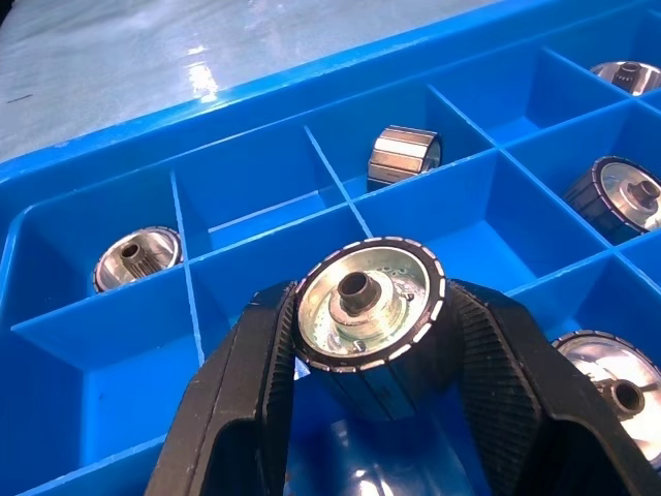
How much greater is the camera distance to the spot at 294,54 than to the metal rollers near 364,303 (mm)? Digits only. 235
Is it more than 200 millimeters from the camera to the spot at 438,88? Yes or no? No
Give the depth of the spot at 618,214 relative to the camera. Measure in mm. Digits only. 127
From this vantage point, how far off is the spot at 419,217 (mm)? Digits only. 148
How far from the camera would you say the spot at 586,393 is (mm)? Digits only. 60
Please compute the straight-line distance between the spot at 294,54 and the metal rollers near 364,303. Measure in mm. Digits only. 287
